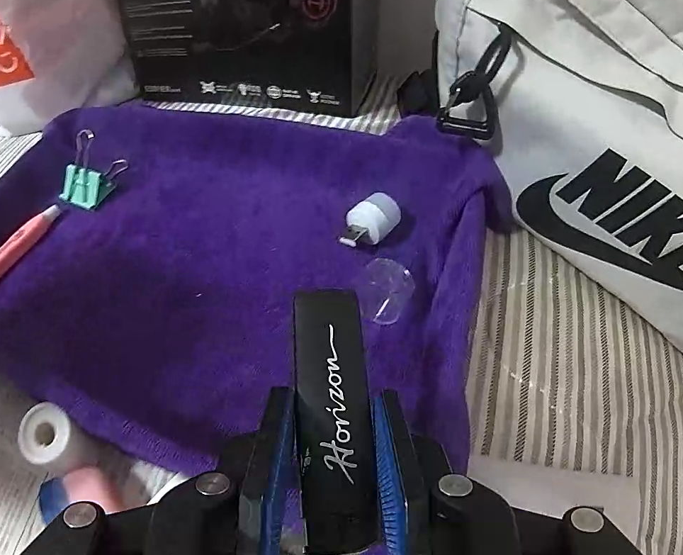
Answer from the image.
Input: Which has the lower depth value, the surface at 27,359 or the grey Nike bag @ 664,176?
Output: the grey Nike bag @ 664,176
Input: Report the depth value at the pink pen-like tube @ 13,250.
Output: 23.3 centimetres
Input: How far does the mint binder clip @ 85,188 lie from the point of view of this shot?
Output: 26.2 centimetres
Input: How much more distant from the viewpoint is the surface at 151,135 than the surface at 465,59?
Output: 8.2 centimetres
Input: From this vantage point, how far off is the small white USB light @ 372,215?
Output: 22.9 centimetres
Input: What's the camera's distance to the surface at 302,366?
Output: 12.2 centimetres
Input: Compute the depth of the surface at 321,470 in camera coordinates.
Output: 10.6 centimetres
